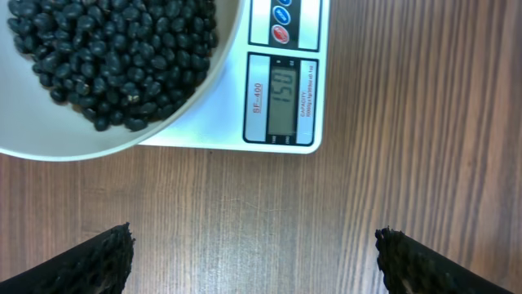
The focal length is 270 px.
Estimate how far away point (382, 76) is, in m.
0.221
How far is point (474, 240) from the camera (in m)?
0.229
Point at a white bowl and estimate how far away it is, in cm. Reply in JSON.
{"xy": [47, 133], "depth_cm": 14.6}
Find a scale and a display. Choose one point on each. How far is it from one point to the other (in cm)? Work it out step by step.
Scale: at (259, 113), depth ≈ 19.9 cm
Display: at (281, 114), depth ≈ 20.2 cm
Offset in the image plane ≈ 1.7 cm
Depth offset = 20.2 − 19.9 = 0.3 cm
Straight-line distance = √(offset in the image plane² + depth offset²) = √(1.7² + 0.3²) = 1.7 cm
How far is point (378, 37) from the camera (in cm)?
22.0
